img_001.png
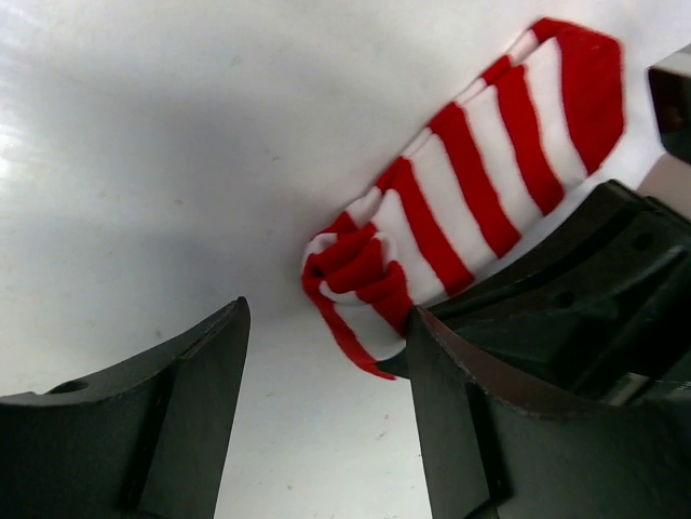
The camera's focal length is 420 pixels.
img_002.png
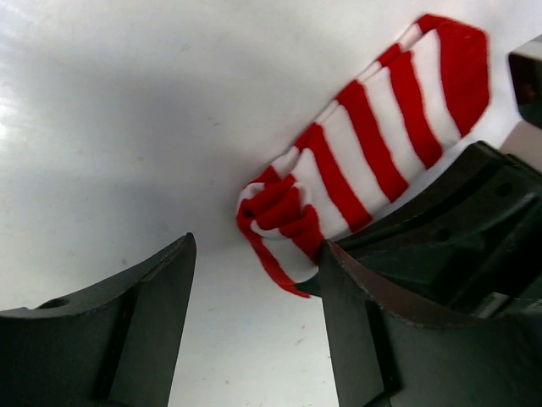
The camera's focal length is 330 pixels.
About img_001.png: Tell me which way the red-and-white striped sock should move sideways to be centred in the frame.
left
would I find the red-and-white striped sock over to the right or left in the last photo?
right
